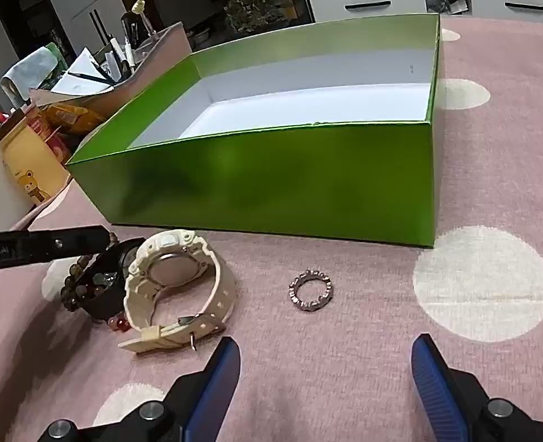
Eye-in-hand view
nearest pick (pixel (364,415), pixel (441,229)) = Pixel (364,415)
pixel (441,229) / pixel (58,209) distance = 43.2 cm
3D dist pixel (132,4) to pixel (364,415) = 291.3 cm
